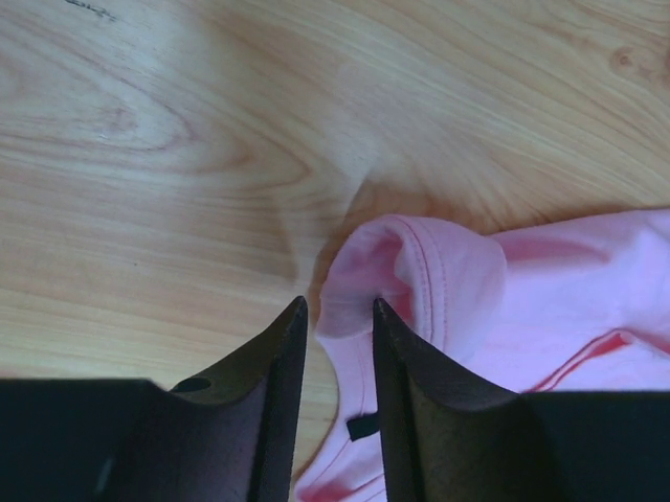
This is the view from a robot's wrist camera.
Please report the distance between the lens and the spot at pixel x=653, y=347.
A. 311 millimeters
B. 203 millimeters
B.
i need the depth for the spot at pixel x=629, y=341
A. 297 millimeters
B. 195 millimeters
B.
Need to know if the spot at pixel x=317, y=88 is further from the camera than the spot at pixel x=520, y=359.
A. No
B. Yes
A.
